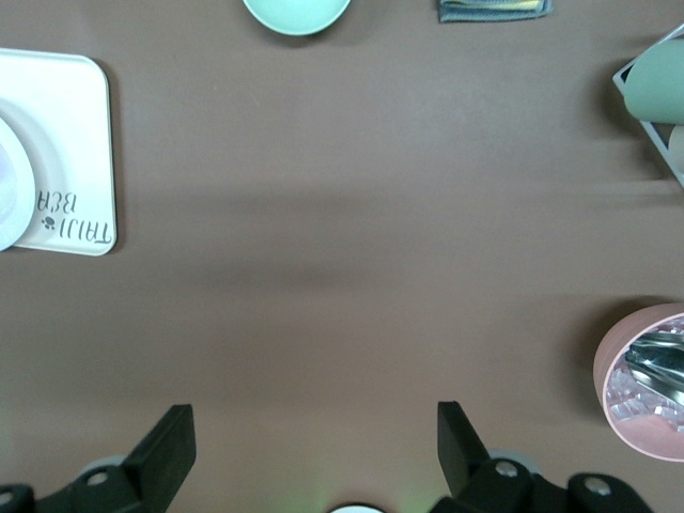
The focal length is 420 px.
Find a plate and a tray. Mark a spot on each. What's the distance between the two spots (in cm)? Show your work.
Plate: pixel (17, 182), depth ≈ 58.2 cm
Tray: pixel (53, 93), depth ≈ 54.6 cm
Offset across the image ≈ 13.6 cm
Depth offset = 58.2 - 54.6 = 3.6 cm
Straight-line distance = √(offset across the image² + depth offset²) = √(13.6² + 3.6²) = 14.1 cm
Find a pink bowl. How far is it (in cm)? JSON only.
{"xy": [649, 435], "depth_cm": 51.7}
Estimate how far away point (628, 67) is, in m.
0.465
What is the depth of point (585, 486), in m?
0.096
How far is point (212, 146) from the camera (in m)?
0.547
